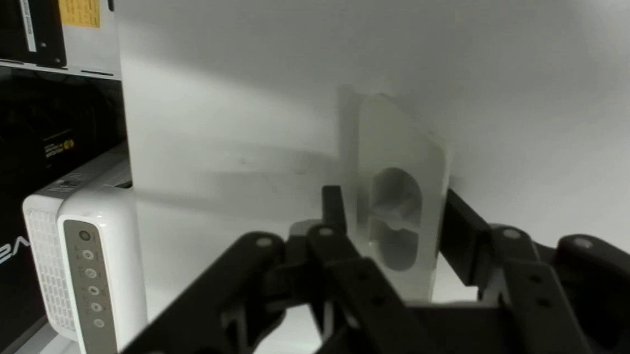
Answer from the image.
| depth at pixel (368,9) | 14.6 centimetres |
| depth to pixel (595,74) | 14.2 centimetres |
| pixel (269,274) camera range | 11.0 centimetres |
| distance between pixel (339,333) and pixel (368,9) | 11.2 centimetres |
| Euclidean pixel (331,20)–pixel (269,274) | 9.5 centimetres |
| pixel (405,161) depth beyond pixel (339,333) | 6.4 centimetres |
